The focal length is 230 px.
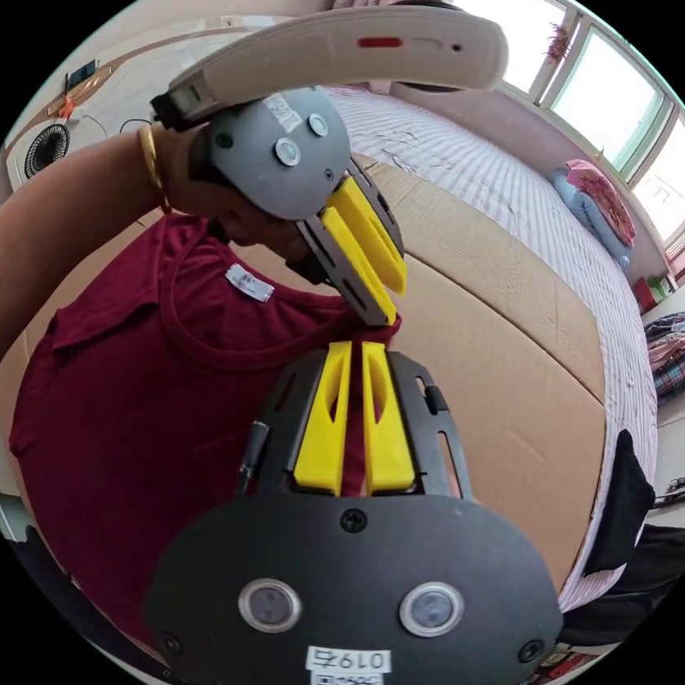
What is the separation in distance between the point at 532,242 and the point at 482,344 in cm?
60.0

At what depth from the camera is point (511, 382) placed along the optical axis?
307mm

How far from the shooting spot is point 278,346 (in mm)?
272

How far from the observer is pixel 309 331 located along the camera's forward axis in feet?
0.936

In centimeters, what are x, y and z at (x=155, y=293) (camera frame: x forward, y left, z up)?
(26.8, 28.2, 7.4)

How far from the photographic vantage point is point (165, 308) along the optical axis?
266mm

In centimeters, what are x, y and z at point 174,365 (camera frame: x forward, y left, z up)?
(24.0, 21.3, -2.8)

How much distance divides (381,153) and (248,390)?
2.913 ft

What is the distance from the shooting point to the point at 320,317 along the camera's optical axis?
0.296 metres

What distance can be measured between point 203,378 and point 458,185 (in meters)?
0.938

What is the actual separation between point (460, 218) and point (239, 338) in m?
0.557

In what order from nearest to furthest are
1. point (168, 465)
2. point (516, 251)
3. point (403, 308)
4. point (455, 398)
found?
point (168, 465) → point (455, 398) → point (403, 308) → point (516, 251)

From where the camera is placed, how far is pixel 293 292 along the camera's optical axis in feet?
0.996

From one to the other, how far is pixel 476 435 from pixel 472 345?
141 millimetres

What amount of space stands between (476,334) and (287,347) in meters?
0.299

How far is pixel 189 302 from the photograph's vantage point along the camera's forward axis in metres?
0.278

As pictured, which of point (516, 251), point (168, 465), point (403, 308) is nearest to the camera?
point (168, 465)

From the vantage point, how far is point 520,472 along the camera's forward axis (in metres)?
0.246

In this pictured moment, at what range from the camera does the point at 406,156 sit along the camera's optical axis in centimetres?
67.3

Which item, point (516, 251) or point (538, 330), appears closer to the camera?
point (538, 330)

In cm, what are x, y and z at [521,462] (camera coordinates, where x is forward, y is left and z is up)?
(25.3, -27.8, -18.8)

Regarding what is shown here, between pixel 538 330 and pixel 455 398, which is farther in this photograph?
pixel 538 330
